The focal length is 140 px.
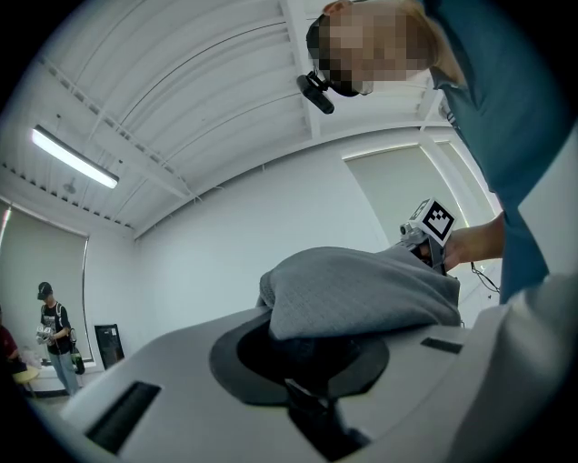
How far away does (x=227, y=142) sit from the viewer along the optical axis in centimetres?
138.8

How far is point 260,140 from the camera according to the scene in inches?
58.96

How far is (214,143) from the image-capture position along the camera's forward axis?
1.340 metres

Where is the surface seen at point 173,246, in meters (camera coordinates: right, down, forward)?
(-1.812, 0.223, 1.777)

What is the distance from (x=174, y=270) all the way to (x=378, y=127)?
11.480 ft

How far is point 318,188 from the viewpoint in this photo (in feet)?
4.767

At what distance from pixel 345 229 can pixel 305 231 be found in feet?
1.285

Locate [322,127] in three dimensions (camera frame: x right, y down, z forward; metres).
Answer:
(0.404, -1.279, 1.434)

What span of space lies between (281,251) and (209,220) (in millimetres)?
1109

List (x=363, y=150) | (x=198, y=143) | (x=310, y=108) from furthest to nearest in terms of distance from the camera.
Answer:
(x=363, y=150), (x=198, y=143), (x=310, y=108)

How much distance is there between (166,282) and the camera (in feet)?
5.375

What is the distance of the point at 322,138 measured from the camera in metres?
1.456

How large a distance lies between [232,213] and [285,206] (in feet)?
2.270

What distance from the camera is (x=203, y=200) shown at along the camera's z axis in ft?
6.032

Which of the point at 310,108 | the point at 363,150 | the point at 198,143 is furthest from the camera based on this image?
the point at 363,150

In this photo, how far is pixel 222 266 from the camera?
148.2 cm

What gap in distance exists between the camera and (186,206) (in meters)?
1.908

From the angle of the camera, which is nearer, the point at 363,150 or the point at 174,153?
the point at 174,153

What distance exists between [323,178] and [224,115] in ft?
4.173

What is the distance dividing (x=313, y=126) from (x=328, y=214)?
0.992 meters

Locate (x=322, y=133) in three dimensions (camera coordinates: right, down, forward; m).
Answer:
(0.393, -1.179, 1.419)
